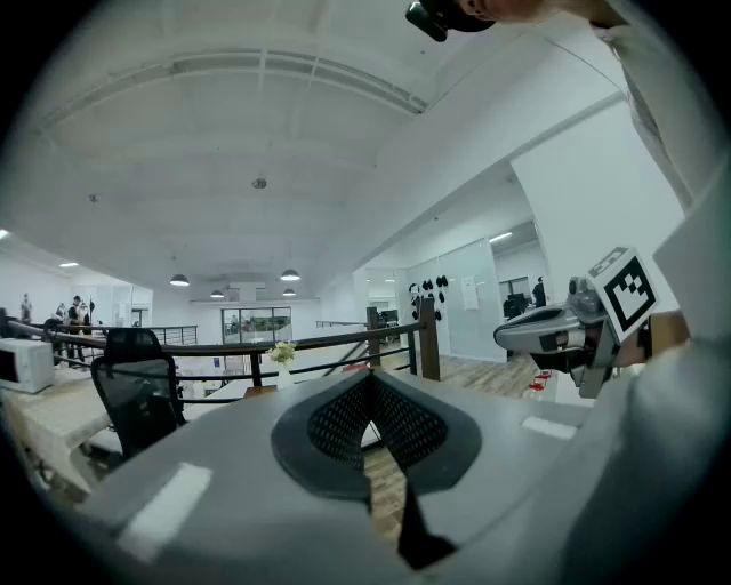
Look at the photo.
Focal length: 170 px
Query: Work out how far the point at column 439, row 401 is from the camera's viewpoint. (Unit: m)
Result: 0.06
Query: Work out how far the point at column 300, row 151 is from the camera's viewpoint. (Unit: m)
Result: 2.08
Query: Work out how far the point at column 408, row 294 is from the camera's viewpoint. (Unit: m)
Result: 4.88
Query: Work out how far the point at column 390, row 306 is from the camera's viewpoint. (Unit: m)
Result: 4.70
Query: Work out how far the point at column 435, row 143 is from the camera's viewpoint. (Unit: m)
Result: 1.46
